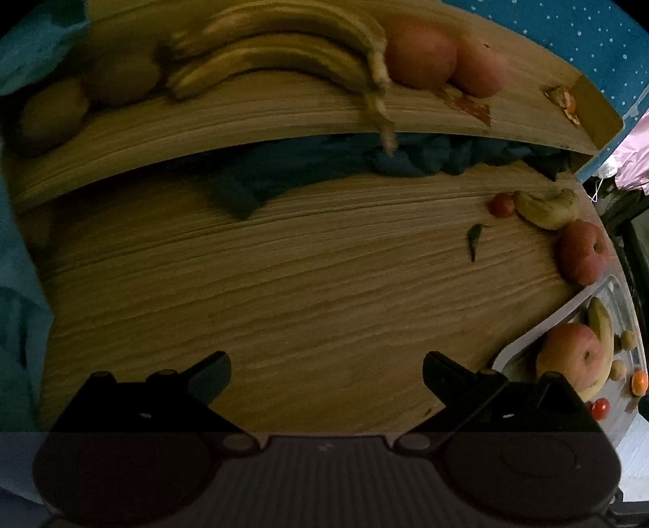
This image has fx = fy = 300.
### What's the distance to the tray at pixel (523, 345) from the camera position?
~205mm

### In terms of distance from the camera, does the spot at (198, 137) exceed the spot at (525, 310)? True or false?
false

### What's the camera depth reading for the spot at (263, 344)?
~188mm

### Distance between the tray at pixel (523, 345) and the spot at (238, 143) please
~260mm

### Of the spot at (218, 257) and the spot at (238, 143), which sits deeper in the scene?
the spot at (218, 257)

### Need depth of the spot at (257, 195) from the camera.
~201mm

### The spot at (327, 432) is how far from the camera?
~176mm

